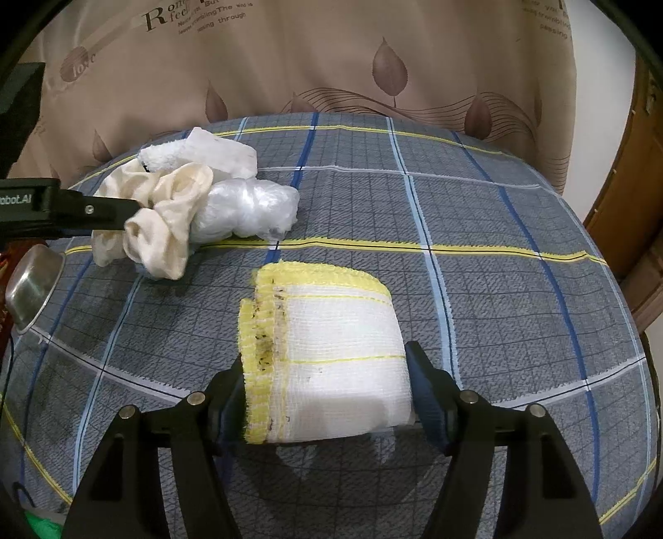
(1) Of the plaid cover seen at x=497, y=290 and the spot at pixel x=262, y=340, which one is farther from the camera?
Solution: plaid cover seen at x=497, y=290
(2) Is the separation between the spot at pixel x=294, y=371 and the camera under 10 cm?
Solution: yes
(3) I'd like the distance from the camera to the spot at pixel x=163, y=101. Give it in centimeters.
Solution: 27.5
